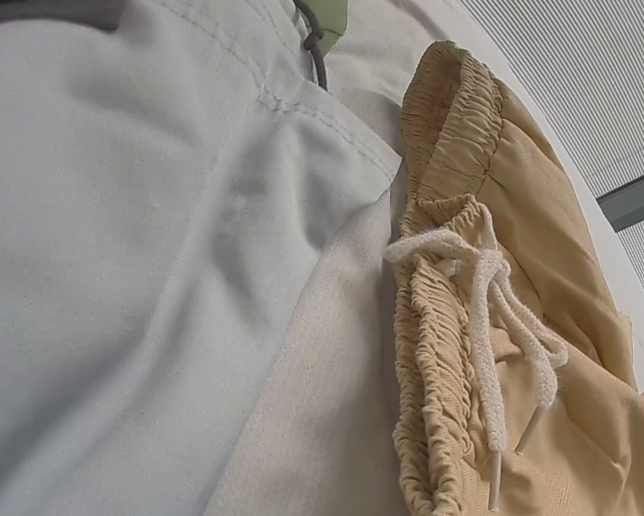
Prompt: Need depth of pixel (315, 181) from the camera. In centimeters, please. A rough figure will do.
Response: The camera is 13 cm from pixel (315, 181).

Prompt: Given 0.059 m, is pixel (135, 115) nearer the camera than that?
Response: No.

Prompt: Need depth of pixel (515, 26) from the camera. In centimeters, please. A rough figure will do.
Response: It's roughly 91 cm from the lens.

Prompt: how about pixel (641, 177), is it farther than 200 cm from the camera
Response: No.

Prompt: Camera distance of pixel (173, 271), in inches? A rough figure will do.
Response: The depth is 4 in.

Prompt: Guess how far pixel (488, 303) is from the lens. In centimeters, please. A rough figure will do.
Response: It's 13 cm away.

